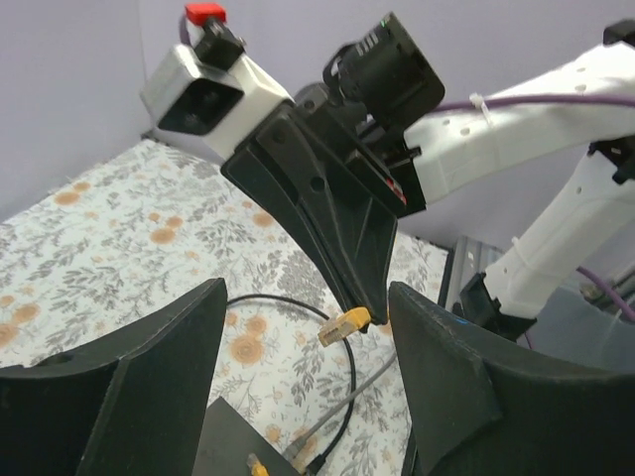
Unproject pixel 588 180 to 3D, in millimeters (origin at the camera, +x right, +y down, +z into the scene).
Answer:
(262, -57, 360)

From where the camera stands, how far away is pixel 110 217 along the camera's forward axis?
0.679 metres

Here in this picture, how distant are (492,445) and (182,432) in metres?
0.076

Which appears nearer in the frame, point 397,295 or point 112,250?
point 397,295

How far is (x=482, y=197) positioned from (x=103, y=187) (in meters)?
0.717

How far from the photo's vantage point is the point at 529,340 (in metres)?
0.620

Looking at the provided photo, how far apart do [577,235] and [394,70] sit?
261mm

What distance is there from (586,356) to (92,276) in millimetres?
780

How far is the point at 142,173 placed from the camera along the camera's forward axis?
789mm

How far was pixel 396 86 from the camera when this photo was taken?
27.3cm

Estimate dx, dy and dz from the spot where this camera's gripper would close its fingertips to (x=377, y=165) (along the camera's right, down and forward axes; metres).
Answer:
(0.043, -0.065, 0.092)

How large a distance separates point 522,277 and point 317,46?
0.504 metres

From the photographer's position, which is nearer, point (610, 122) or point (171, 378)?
point (171, 378)

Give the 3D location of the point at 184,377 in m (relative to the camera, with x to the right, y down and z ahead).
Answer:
(-0.033, 0.036, 0.103)

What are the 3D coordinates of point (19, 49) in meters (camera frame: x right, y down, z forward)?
(-0.438, -0.290, 0.580)

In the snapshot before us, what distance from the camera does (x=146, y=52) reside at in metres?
0.811

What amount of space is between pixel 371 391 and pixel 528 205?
45.4 cm

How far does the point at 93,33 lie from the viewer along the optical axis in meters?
0.686

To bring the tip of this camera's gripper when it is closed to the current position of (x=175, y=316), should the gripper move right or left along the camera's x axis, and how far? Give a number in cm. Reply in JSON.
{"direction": "left", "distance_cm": 3.4}

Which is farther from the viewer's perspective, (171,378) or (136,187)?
(136,187)

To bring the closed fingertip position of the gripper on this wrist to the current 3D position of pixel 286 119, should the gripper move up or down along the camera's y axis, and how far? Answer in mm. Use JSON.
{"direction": "up", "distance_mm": 82}

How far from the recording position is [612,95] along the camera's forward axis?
279 mm

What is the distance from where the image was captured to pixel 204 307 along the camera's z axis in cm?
12.2

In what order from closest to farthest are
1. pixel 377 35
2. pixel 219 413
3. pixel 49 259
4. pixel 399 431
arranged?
pixel 377 35, pixel 219 413, pixel 399 431, pixel 49 259

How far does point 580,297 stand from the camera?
718mm

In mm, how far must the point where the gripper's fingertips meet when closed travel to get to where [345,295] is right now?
57

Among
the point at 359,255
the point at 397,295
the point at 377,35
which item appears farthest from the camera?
the point at 377,35
